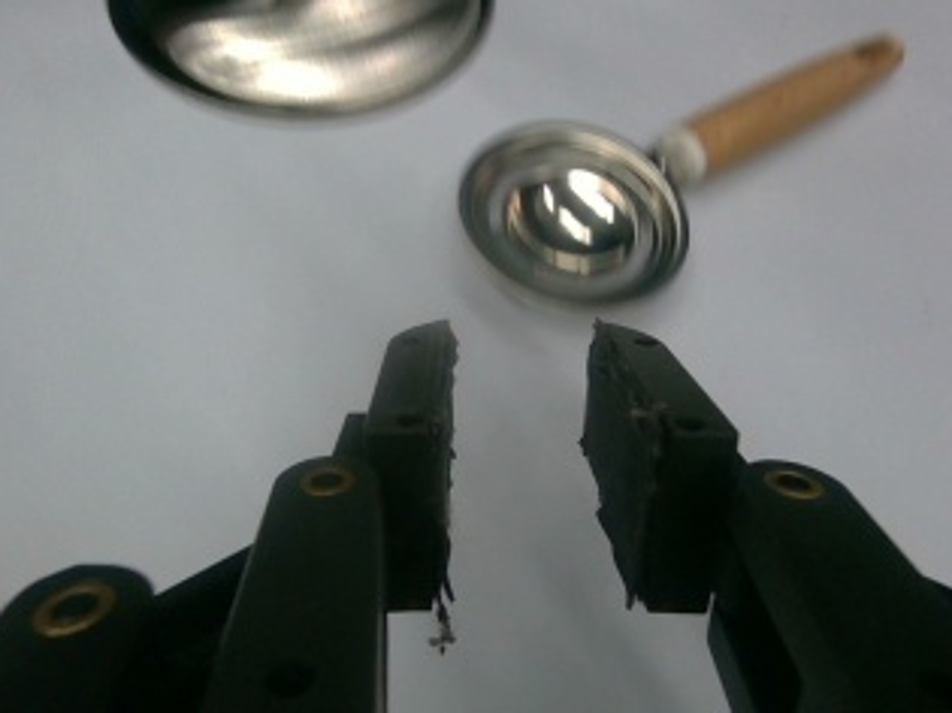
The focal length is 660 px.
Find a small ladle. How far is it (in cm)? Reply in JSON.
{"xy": [575, 219], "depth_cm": 20.7}
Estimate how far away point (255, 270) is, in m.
0.202
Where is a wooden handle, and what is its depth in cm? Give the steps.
Pixel: (738, 128)
Opposite edges: (788, 75), (809, 121)
Size in pixels = √((809 − 788)² + (121 − 75)²) = 51 px
Physical size ≈ 1.8 cm
Distance from the camera = focal length × physical size / size in pixels = 660 × 1.8 / 51 = 23.3 cm
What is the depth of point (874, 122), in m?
0.252
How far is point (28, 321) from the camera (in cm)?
18.9
